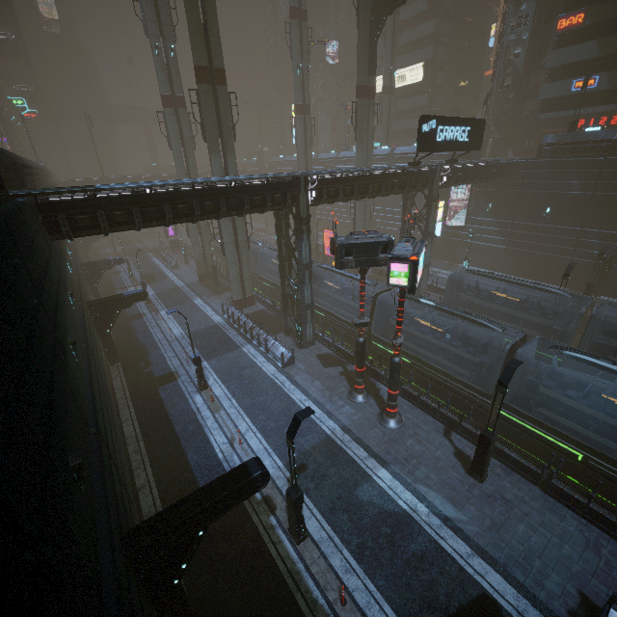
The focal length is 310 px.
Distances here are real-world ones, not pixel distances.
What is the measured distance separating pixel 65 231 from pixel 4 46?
82.5 m

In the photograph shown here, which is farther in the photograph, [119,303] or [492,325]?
[119,303]

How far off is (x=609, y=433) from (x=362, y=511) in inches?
434

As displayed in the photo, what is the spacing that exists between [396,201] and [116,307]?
3870cm

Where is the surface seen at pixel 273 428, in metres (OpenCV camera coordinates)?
(-1.87, 6.36, 16.36)

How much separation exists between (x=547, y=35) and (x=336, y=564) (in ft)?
182

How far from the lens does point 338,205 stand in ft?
181

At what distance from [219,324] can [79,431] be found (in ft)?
65.7

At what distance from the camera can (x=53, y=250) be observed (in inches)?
508

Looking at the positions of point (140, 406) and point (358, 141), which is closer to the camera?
point (140, 406)

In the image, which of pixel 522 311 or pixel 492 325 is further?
pixel 522 311

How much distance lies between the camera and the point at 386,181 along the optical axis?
22.9m

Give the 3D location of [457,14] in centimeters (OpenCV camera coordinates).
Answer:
(2247, -4428, 4653)

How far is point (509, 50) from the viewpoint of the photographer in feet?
126

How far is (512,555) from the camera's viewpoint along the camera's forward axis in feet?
35.1

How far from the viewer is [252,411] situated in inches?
693

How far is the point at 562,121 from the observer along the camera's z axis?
3738 cm

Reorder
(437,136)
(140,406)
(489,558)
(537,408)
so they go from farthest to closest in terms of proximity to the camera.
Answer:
(437,136) → (140,406) → (537,408) → (489,558)

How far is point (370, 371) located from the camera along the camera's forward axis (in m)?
19.8

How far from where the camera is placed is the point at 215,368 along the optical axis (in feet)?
70.4

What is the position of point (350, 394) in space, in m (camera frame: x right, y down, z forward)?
(2.49, 5.11, 18.28)

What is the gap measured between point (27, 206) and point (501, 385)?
1746 cm

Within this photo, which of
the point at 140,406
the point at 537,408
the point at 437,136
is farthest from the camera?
the point at 437,136
